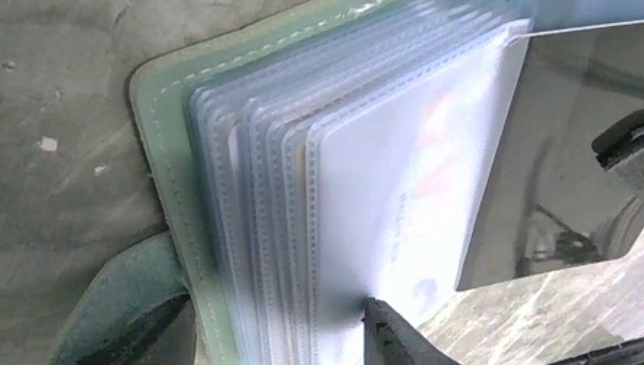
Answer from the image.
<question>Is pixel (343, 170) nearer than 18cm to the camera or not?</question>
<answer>yes</answer>
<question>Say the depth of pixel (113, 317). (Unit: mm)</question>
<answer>129mm</answer>
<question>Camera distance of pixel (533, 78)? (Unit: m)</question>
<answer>0.160m</answer>
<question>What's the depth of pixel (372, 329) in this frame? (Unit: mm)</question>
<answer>124mm</answer>
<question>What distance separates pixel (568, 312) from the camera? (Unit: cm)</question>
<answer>33.3cm</answer>
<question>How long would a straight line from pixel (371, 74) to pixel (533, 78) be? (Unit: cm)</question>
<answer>6.1cm</answer>
